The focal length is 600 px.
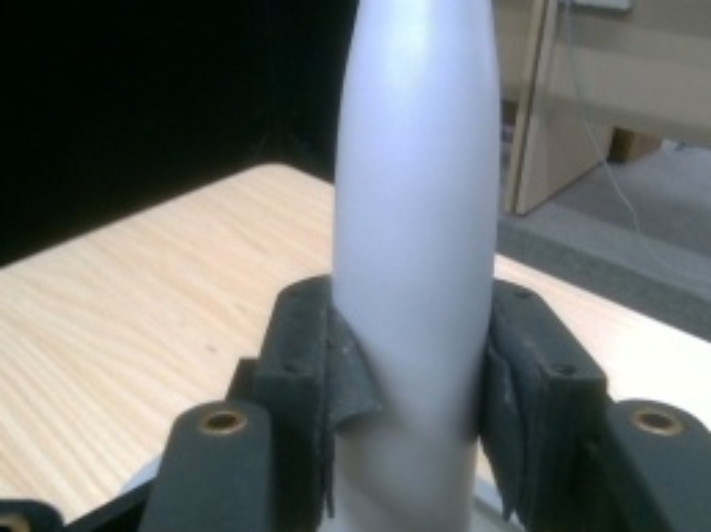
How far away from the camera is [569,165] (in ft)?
7.05

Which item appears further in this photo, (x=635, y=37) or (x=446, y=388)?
(x=635, y=37)

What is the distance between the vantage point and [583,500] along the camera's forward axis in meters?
0.07

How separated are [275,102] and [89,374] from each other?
691mm

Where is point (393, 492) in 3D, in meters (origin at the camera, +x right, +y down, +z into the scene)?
(0.006, 0.035, 0.091)

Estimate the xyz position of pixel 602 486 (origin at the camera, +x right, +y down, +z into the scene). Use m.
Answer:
(0.029, 0.026, 0.070)

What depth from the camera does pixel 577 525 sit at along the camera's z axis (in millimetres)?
76

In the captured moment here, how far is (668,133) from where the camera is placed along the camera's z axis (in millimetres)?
1634

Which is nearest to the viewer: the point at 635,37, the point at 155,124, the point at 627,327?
the point at 627,327

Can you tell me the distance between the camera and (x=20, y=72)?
63.3 centimetres

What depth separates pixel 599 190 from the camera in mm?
2221

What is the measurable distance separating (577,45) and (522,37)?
16.7cm

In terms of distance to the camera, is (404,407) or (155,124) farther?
(155,124)

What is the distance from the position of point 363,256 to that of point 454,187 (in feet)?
0.05

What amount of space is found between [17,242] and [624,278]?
5.260 feet

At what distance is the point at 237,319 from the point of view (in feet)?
1.27

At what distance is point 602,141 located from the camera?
7.417 feet

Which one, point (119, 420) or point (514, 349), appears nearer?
point (514, 349)

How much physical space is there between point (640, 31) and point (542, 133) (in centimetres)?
42.8

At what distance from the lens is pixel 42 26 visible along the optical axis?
2.080ft

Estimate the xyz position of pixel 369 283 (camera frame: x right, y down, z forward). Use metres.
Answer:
(0.002, 0.003, 0.087)

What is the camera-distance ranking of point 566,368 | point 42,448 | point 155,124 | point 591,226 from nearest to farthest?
point 566,368 → point 42,448 → point 155,124 → point 591,226

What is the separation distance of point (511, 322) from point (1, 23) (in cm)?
68.8
